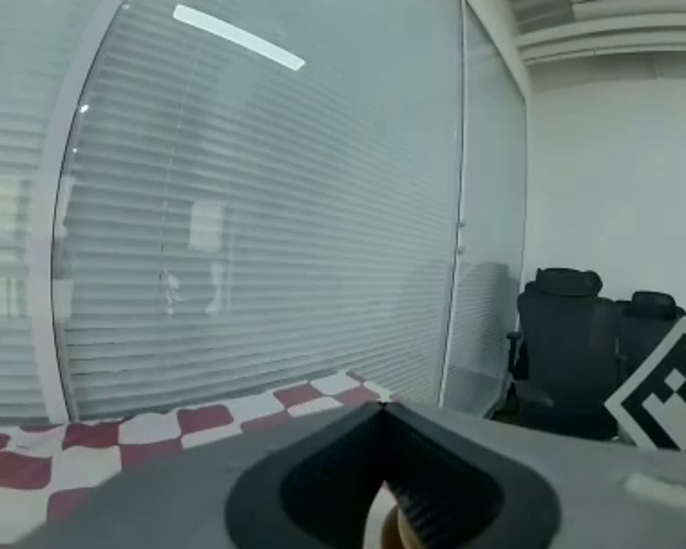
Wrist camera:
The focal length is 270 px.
Query: How far into the scene is point (491, 325), counting from the camera?
a. 4.333 m b. 1.287 m c. 1.929 m d. 2.891 m
Result: b
Query: Point (364, 397) — depth?
a. 0.308 m b. 0.490 m c. 0.193 m d. 0.121 m
Result: b
Query: the camera and point (464, 404) less than 0.7 m apart?
a. No b. Yes
Result: a
Query: Depth-wise, point (290, 408) or point (565, 346): which comes first?
a. point (290, 408) b. point (565, 346)
Result: a
Query: How far off is point (514, 140) from whoever took this picture?
a. 0.813 m b. 1.364 m c. 0.485 m
Result: b
Query: how far point (290, 408) from point (565, 346)
a. 1.194 m b. 0.745 m
Result: a
Query: distance camera point (552, 86)
a. 1.488 m b. 2.438 m c. 0.908 m
Result: a
